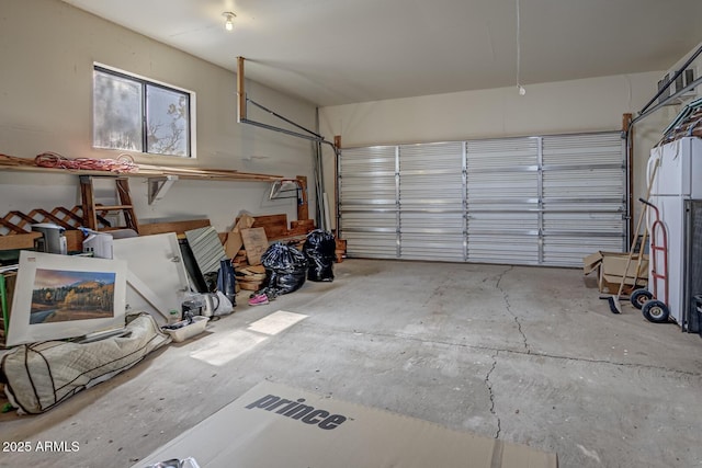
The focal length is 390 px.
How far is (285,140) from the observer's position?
7.45 meters

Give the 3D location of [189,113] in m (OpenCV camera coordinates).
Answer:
(-2.24, -1.67, 5.41)

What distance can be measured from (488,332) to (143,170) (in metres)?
3.97

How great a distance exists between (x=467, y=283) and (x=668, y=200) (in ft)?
8.73

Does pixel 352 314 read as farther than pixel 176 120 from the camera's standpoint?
No

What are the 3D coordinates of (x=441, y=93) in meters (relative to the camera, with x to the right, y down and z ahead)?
(1.76, -2.74, 7.60)

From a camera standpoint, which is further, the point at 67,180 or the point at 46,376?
the point at 67,180

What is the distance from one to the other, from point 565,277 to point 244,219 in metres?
5.11

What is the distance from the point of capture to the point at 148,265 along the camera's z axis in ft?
13.4

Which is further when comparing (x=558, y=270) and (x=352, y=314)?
(x=558, y=270)

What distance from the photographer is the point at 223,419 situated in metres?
1.17

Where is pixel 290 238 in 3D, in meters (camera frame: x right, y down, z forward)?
(-1.08, 0.08, 6.94)

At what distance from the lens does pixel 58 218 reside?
379 cm

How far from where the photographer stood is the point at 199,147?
5488 millimetres

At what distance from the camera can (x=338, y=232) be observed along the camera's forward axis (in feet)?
28.3

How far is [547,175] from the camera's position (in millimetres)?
6973

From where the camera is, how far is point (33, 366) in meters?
2.42

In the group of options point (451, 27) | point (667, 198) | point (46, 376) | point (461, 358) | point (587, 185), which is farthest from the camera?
point (587, 185)

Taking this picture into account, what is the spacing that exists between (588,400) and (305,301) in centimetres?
316

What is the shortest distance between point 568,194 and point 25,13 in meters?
7.68

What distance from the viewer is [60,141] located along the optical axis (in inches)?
151

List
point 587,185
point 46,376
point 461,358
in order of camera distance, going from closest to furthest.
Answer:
point 46,376, point 461,358, point 587,185

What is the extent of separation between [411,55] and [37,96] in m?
4.43
